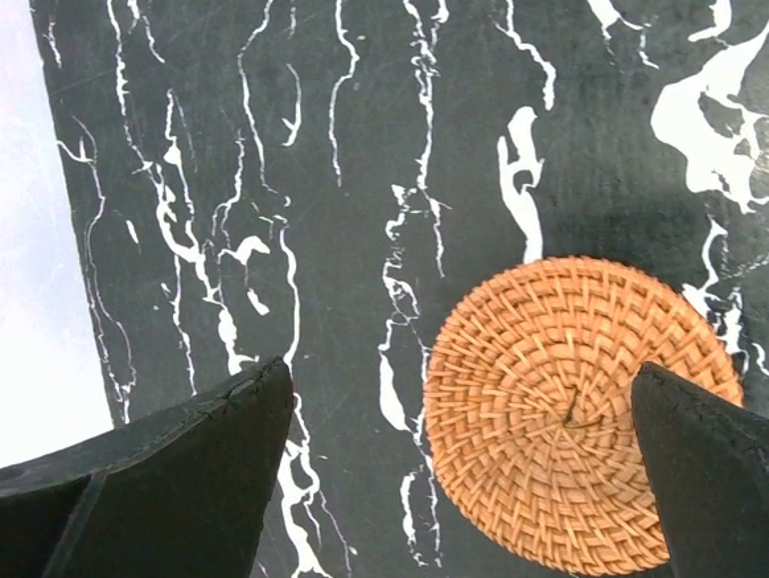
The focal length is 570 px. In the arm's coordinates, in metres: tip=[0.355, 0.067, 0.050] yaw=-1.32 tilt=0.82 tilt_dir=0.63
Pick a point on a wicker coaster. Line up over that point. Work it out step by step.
Wicker coaster: pixel (551, 333)
Spot straight below the gripper: (496, 351)
Offset right in the picture ~ 0.016 m
Offset up in the picture ~ 0.006 m
Picture right, in the arm's axes = (cos(yaw), sin(yaw)) = (cos(-1.32), sin(-1.32)) = (0.248, -0.969)
Picture up, in the arm's axes = (-sin(yaw), cos(yaw)) = (0.969, 0.248)
Move = offset right * picture right + offset up * picture up = 0.016 * (0.248, -0.969) + 0.006 * (0.969, 0.248) = (0.010, -0.014) m
New position = tip + move = (0.355, 0.067) + (0.010, -0.014) = (0.365, 0.053) m
Length of the move = sqrt(0.010**2 + (-0.014)**2) = 0.017 m
Already lined up (within 0.02 m)? 0.017 < 0.02, so yes
